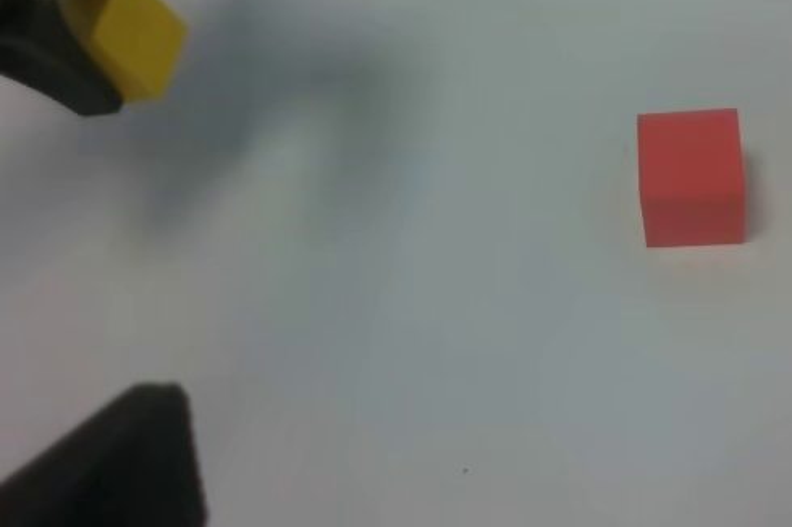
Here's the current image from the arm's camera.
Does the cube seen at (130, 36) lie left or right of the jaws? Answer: I'd say left.
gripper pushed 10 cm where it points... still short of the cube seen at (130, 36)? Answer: yes
